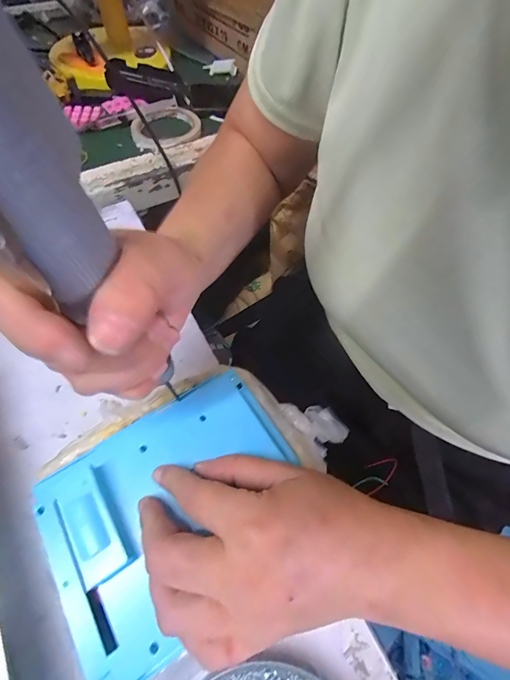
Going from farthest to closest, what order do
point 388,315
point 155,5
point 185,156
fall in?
point 155,5 → point 185,156 → point 388,315

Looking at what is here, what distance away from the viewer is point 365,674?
0.719ft

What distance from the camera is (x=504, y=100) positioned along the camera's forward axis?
5.50 inches

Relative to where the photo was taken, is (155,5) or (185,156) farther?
(155,5)

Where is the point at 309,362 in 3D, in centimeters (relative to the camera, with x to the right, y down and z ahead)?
(7.5, 3.1, 46.0)

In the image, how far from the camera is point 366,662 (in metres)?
0.222

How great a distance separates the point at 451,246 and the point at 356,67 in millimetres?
116

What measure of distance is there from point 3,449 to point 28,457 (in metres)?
0.021

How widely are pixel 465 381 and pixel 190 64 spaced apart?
0.682 meters

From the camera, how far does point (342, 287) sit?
0.780 feet

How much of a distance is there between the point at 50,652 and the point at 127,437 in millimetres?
142

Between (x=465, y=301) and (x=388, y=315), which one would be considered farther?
(x=388, y=315)

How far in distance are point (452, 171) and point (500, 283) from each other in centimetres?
6.0

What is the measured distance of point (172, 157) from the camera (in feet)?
1.422

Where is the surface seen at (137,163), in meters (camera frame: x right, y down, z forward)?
(-0.155, -0.232, 0.429)

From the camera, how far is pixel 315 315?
0.462m

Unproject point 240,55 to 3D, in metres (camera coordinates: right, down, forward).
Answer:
(-0.024, -0.466, 0.542)

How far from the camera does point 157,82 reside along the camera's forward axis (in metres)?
0.514

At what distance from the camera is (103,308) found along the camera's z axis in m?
0.119

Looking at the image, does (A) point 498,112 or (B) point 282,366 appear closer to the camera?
(A) point 498,112

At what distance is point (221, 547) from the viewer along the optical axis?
16.0cm

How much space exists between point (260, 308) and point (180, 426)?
265mm

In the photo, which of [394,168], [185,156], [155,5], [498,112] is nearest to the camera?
[498,112]
